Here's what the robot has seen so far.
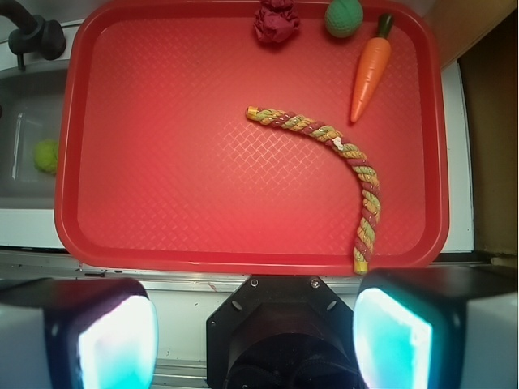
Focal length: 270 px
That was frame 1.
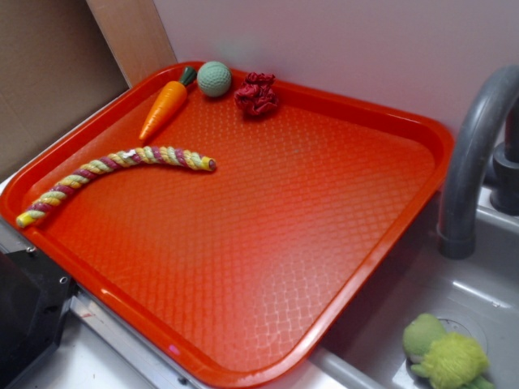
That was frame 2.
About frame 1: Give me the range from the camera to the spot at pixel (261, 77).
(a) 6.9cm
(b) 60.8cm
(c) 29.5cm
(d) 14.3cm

(c)

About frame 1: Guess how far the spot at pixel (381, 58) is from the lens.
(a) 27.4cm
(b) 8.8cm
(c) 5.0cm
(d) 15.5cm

(a)

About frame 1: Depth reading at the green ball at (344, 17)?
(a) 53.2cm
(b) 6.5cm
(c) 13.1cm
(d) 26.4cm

(d)

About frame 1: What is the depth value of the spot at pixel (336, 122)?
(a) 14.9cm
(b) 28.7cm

(b)

